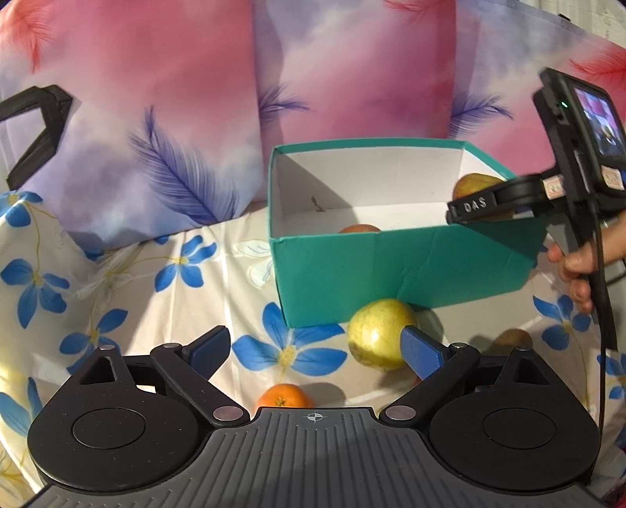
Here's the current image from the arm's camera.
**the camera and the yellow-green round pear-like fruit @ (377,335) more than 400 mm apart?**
nope

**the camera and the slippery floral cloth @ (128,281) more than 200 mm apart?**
yep

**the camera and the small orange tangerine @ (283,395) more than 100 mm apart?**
yep

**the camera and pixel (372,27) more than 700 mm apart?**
nope

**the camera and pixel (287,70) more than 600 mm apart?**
nope

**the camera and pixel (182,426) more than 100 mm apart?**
nope

